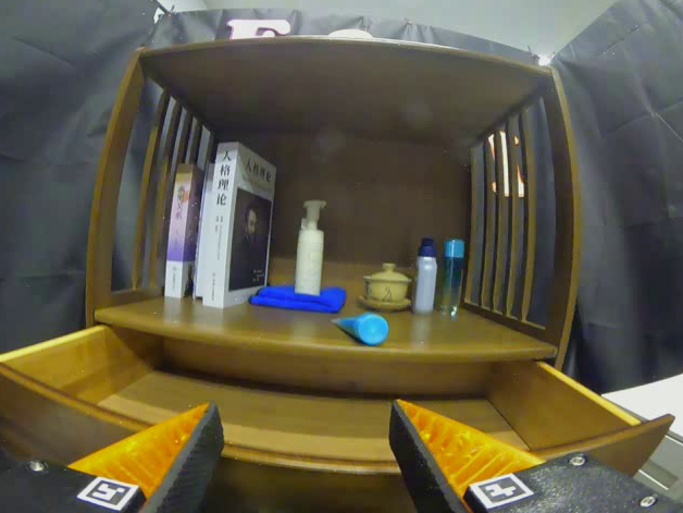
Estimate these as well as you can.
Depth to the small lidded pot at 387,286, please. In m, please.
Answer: The depth is 0.573 m.
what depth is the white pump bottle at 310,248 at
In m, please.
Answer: It's 0.594 m away.
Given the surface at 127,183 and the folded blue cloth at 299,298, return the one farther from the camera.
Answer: I'd go with the surface at 127,183.
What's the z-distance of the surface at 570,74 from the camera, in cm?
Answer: Its depth is about 108.6 cm.
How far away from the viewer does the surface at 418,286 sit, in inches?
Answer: 22.9 in from the camera.
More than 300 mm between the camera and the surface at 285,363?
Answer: Yes.
